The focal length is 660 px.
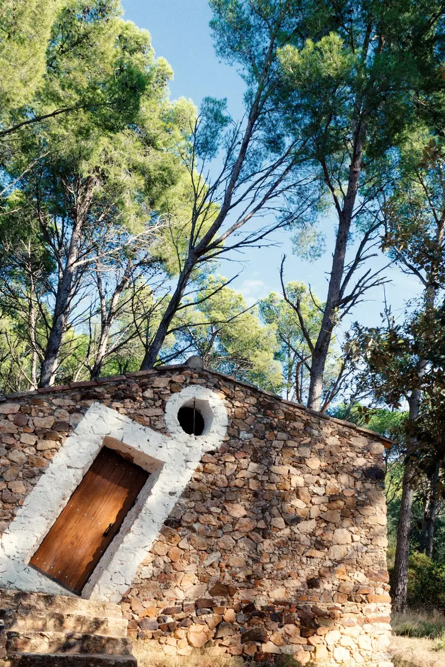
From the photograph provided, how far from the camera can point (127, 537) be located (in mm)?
8878

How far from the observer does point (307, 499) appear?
10.1 m

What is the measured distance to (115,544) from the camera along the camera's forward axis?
8929 millimetres

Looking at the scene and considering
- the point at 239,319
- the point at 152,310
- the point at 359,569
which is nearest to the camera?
the point at 359,569

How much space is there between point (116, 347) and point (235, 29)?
25.0ft

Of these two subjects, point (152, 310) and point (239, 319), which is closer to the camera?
point (152, 310)

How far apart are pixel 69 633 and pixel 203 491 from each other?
298 cm

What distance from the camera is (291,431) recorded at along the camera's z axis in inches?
408

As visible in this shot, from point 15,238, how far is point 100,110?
432 cm

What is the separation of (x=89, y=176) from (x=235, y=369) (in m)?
9.29

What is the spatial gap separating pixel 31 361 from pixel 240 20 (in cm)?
1136

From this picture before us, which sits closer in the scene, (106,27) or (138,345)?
(106,27)

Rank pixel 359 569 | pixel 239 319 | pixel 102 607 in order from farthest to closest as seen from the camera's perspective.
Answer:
pixel 239 319
pixel 359 569
pixel 102 607

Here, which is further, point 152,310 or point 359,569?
point 152,310

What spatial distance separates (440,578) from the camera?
17.0 meters

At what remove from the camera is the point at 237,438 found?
9946 mm

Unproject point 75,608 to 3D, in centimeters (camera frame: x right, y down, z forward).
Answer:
(-185, 344, 777)

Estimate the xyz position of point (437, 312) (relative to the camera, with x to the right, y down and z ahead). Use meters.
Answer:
(1.85, -0.15, 5.87)

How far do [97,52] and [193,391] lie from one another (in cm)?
944

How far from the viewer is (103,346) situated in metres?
18.2

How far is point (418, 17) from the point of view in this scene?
1442 cm

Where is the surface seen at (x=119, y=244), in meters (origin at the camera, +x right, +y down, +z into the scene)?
(-2.68, -2.22, 17.17)

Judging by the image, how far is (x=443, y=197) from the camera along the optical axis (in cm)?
1544
